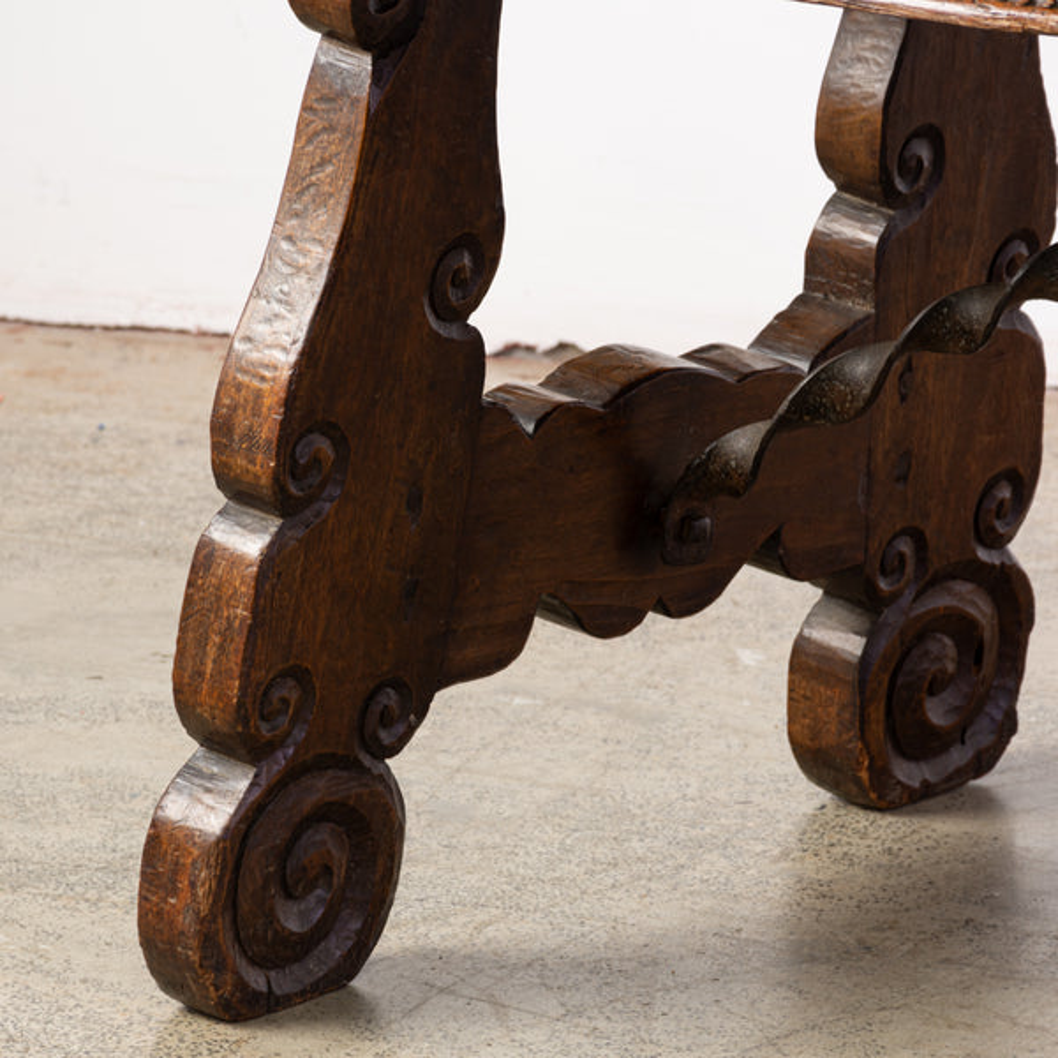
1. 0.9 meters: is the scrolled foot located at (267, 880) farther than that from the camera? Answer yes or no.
yes
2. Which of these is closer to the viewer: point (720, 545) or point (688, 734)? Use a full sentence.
Comparing point (720, 545) with point (688, 734), the nearer to the camera is point (720, 545).
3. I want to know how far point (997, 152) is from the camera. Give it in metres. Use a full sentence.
The estimated depth of point (997, 152) from the camera is 1.76 meters.
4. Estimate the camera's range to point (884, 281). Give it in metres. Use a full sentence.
The scene depth at point (884, 281) is 1.71 meters.
